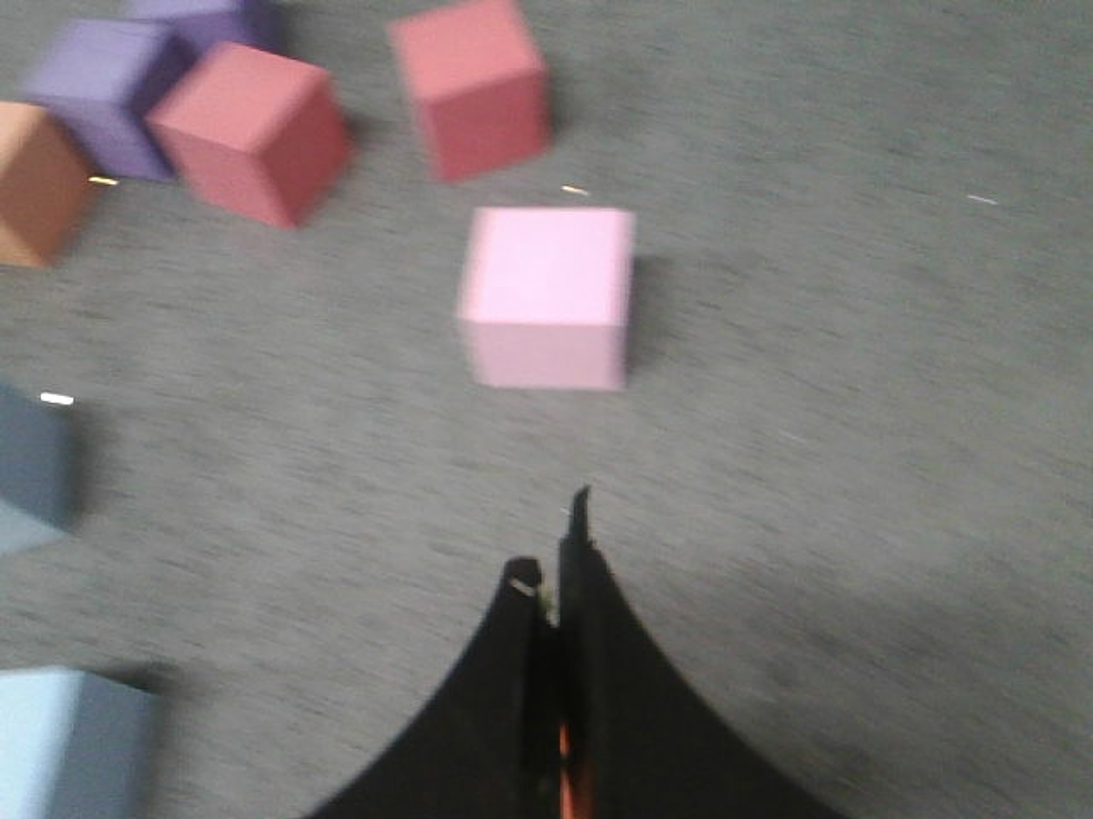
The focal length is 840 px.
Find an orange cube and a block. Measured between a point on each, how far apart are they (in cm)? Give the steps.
Orange cube: pixel (46, 191), depth ≈ 44.9 cm
Block: pixel (543, 294), depth ≈ 34.9 cm
Gap in the image plane ≈ 27.0 cm
Depth gap = 44.9 - 34.9 = 10.0 cm
Straight-line distance = sqrt(gap in the image plane^2 + depth gap^2) = sqrt(27.0^2 + 10.0^2) = 28.8 cm
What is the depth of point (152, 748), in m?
0.33
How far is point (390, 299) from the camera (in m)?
0.43
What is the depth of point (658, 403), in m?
0.39
